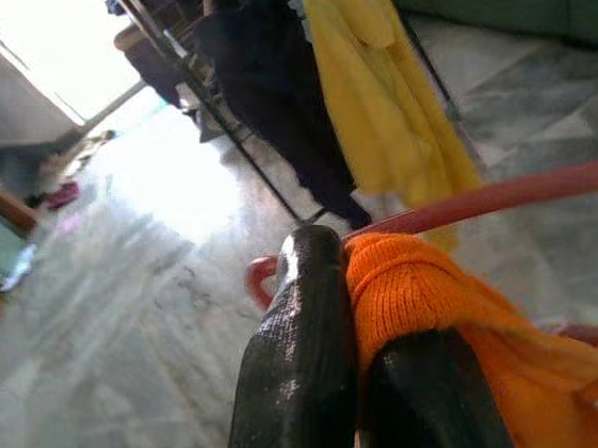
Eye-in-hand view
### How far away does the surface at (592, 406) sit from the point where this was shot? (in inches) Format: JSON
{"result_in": 4.2}

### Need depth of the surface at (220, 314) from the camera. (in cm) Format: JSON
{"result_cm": 121.6}

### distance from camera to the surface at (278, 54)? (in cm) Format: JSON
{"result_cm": 49.8}

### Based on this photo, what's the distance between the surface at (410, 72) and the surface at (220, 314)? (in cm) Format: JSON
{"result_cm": 83.9}

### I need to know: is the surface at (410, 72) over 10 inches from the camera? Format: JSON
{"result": true}

